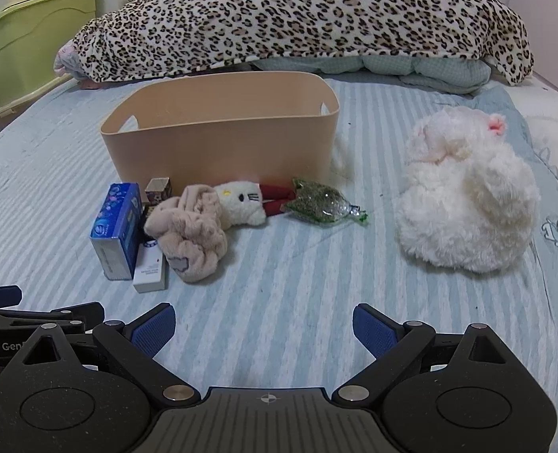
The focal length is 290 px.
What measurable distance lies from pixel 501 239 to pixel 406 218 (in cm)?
10.5

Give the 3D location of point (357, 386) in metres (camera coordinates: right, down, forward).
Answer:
(0.018, 0.036, 0.060)

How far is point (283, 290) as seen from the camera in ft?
0.920

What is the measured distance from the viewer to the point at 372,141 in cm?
47.8

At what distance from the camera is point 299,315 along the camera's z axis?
0.262 meters

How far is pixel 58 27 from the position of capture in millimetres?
844

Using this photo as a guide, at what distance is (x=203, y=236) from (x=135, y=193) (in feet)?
0.369

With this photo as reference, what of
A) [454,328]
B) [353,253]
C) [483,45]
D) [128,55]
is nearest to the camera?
[454,328]

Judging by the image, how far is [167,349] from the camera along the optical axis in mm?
239

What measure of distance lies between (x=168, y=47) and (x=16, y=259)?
2.313ft

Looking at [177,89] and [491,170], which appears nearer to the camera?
[491,170]

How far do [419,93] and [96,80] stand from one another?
989 mm

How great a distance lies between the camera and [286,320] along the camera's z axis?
25.9 cm

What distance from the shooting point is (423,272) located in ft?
0.944

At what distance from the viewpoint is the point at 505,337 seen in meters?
0.222

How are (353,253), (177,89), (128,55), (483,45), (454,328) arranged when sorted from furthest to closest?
(128,55) → (483,45) → (177,89) → (353,253) → (454,328)

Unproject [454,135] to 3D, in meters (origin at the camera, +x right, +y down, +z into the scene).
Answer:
(0.195, -0.102, 0.278)

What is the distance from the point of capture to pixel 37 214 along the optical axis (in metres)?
0.373

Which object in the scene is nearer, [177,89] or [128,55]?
[177,89]

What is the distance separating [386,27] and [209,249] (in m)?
0.694

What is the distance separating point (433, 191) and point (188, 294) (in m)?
0.271

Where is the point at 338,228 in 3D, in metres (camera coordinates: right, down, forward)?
(0.068, 0.002, 0.335)
